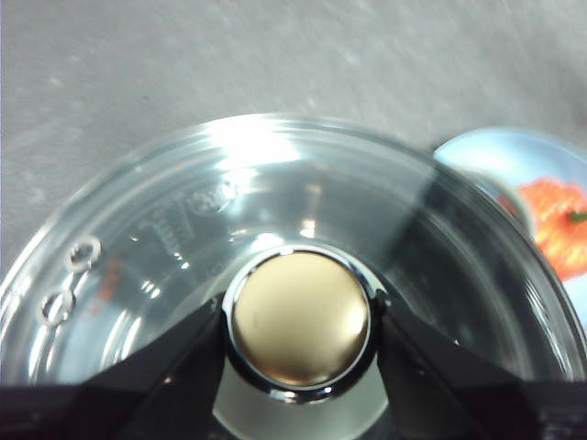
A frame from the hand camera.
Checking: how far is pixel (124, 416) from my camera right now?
The camera sees pixel (124, 416) at a depth of 66 millimetres.
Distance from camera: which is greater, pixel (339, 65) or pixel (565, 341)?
In terms of distance to the camera, between pixel (339, 65) and pixel (565, 341) the larger belongs to pixel (339, 65).
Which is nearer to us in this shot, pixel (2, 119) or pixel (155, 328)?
Of the two, pixel (2, 119) and pixel (155, 328), the one nearest the camera is pixel (155, 328).
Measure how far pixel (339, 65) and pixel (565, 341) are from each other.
distance from pixel (339, 65) to pixel (565, 341) is roughly 340 millimetres
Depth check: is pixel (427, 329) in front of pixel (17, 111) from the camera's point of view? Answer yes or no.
Yes
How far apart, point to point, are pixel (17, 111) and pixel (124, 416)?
Pixel (124, 416) lies at a distance from pixel (17, 111) of about 413 millimetres.
